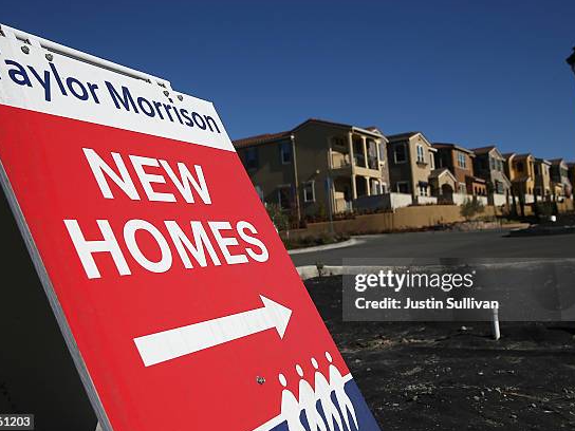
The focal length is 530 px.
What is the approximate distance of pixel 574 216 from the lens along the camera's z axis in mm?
35302

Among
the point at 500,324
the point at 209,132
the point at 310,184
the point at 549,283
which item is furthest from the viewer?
the point at 310,184

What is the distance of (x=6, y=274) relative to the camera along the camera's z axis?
2305 millimetres

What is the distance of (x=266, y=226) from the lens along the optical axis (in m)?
2.95

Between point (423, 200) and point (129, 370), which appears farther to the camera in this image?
point (423, 200)

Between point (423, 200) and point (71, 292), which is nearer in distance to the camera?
point (71, 292)

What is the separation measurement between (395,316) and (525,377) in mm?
3117

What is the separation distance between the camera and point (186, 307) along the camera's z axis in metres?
2.02

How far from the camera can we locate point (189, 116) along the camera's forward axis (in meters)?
2.87

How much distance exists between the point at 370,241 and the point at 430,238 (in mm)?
3426

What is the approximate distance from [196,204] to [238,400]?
940 millimetres

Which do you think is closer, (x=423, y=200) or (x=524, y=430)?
(x=524, y=430)

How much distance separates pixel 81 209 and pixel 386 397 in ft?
10.3

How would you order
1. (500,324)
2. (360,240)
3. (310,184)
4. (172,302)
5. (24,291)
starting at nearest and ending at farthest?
(172,302)
(24,291)
(500,324)
(360,240)
(310,184)

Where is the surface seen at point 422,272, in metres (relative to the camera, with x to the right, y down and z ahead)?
(2.32, 0.98, 9.20)

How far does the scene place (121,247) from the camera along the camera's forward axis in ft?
6.30

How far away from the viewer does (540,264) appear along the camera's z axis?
32.8ft

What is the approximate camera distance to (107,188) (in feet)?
6.64

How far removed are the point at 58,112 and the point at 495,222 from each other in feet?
148

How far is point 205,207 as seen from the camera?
8.35 feet

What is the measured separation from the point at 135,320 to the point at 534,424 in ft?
9.70

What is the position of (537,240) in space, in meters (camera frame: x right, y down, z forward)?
(10.57, 1.05, 22.58)

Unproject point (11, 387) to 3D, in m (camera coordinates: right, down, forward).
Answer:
(-1.28, 0.80, 2.47)
